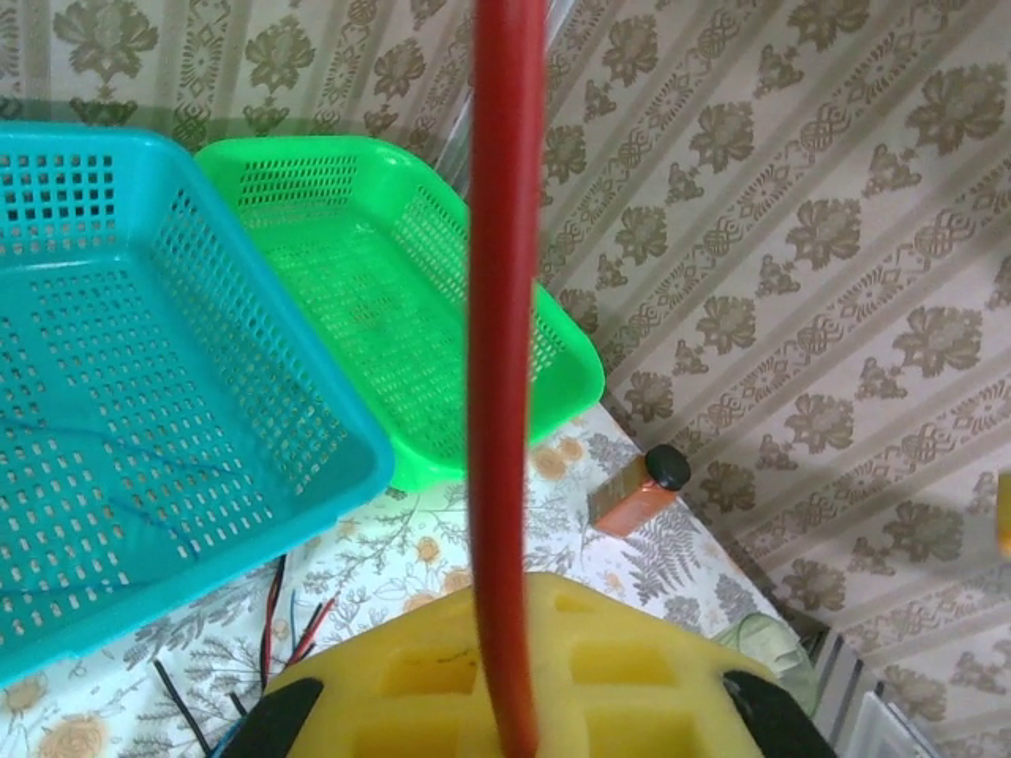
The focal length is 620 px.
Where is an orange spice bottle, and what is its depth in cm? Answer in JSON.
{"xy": [643, 488], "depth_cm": 55.1}
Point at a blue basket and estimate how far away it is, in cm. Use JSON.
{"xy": [184, 430], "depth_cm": 45.6}
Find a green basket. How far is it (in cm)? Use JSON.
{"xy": [359, 228], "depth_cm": 69.6}
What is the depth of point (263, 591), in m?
0.42
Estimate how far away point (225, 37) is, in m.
0.51
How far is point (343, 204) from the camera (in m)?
0.68
